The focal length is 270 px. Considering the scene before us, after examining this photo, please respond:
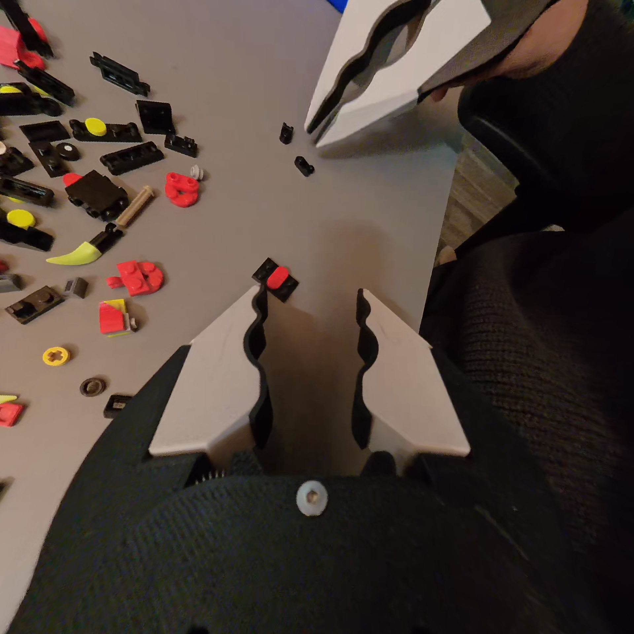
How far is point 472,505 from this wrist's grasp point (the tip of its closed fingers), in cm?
11.7

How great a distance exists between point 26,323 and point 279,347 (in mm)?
108

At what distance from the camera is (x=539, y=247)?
21.8 centimetres

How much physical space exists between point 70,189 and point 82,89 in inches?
2.65

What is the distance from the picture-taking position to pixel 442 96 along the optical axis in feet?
0.71

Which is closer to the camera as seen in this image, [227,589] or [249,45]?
[227,589]

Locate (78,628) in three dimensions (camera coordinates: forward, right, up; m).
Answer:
(0.037, -0.033, -0.043)

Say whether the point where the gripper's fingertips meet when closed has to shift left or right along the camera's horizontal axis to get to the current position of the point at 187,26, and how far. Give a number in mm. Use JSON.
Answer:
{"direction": "left", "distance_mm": 86}

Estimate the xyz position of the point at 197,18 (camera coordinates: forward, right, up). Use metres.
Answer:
(0.182, -0.082, 0.204)

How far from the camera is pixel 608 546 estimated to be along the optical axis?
0.367 ft

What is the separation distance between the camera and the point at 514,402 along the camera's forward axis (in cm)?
14.3

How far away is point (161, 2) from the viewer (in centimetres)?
17.3

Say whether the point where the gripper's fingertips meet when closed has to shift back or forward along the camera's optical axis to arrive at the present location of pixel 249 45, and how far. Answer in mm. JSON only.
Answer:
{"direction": "forward", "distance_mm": 44}

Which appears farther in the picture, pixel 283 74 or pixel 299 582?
pixel 283 74

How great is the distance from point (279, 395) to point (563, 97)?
312 mm

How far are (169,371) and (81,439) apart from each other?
0.07 meters

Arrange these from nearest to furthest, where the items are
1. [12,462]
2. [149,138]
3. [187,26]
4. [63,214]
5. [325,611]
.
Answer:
[325,611] → [12,462] → [63,214] → [149,138] → [187,26]

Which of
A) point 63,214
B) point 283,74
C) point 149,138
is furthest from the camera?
point 283,74

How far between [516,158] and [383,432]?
0.30m

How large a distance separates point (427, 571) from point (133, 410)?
0.241 feet

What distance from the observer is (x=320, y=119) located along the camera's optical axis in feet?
0.57

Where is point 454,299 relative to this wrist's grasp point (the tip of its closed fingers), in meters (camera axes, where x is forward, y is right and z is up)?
(0.058, 0.109, -0.001)

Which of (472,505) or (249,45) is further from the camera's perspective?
(249,45)

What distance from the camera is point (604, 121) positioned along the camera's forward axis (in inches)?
8.14

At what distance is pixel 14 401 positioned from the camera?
0.335 ft

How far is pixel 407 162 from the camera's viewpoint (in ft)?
0.81

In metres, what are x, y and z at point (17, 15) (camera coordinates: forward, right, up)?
(0.126, -0.142, 0.143)
